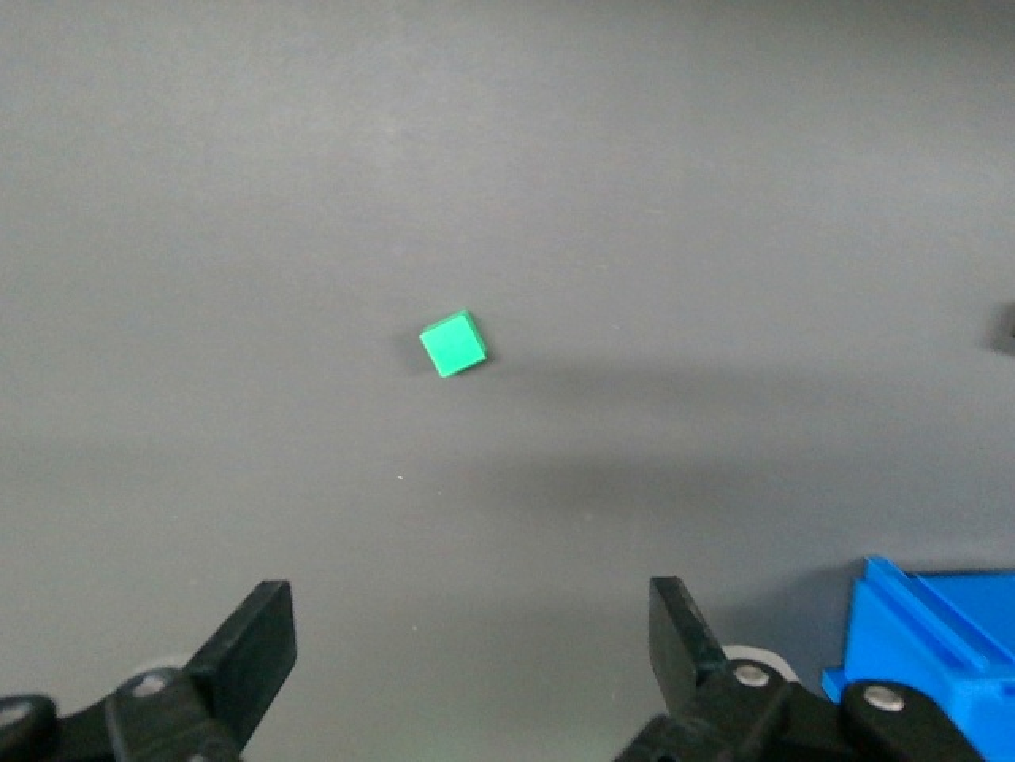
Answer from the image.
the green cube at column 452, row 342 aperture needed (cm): 4
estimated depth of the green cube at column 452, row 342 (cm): 45
